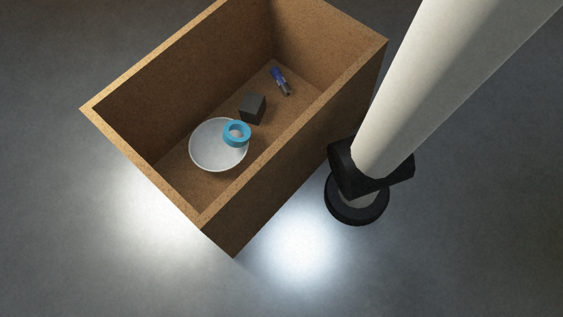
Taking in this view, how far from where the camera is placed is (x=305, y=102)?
29.32 inches

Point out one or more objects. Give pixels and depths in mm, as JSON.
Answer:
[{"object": "bowl", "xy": [214, 147], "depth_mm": 709}, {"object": "block", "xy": [252, 107], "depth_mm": 695}, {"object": "battery", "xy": [281, 82], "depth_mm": 745}]

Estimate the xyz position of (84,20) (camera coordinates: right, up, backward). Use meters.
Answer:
(-0.490, 0.343, -0.885)

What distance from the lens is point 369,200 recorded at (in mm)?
580

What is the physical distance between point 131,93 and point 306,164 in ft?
0.988

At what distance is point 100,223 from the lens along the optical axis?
2.180ft

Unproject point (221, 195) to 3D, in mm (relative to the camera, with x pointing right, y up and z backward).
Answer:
(-74, -45, -440)

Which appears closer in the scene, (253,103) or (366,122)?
(366,122)

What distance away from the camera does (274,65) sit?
0.790 metres

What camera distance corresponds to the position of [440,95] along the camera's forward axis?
257 mm

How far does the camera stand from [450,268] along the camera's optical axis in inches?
23.49

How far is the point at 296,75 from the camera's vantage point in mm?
775

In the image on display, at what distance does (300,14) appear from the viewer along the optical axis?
61.2 cm

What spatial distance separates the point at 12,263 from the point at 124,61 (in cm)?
46.7

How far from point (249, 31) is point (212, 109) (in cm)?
17.3

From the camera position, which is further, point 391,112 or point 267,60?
point 267,60

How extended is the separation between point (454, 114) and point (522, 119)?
0.422 feet

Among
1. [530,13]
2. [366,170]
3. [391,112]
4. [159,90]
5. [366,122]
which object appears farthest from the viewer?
[159,90]
